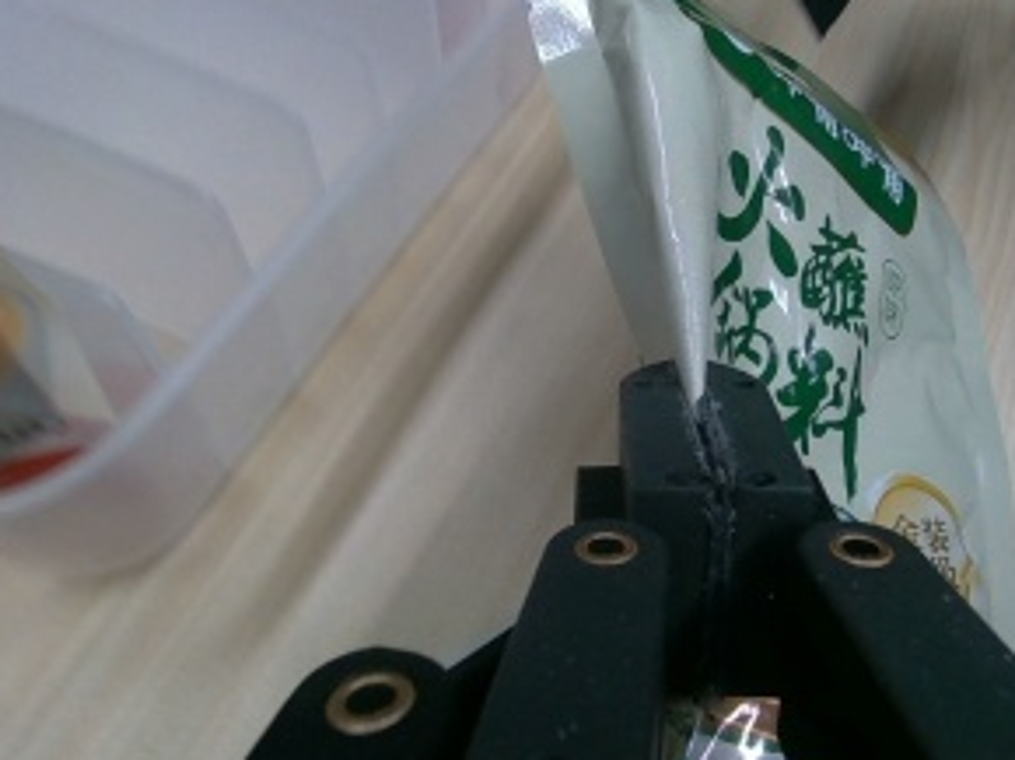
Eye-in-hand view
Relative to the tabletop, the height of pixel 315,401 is 0mm.
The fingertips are 69mm off the tabletop.
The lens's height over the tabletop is 167mm.
